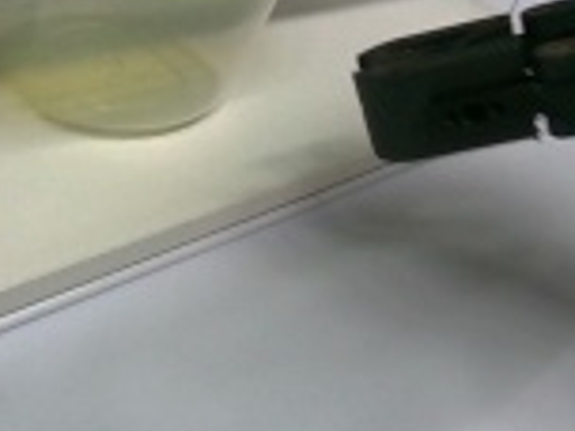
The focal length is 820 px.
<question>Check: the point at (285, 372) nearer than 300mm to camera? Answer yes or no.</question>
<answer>yes</answer>
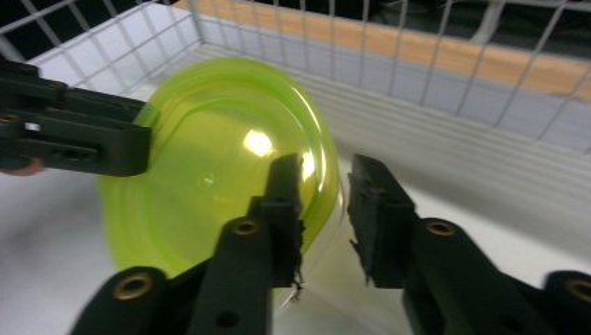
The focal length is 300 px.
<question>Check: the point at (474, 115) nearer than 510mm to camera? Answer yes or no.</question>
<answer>yes</answer>
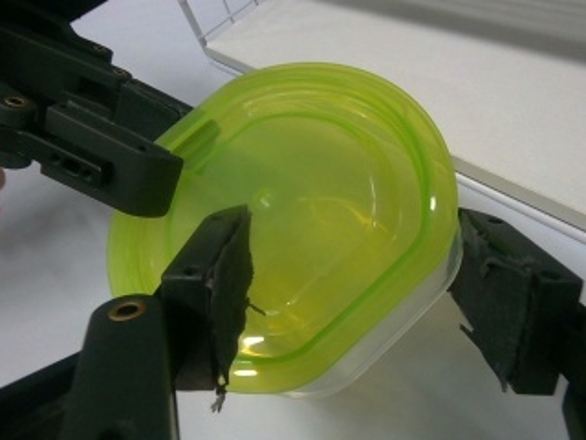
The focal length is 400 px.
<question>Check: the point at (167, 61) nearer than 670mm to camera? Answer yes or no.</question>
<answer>yes</answer>
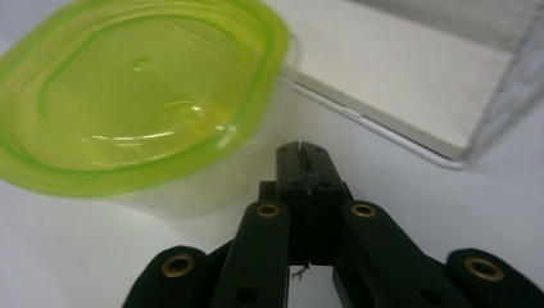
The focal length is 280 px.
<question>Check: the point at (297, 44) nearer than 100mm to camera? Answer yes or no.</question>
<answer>no</answer>
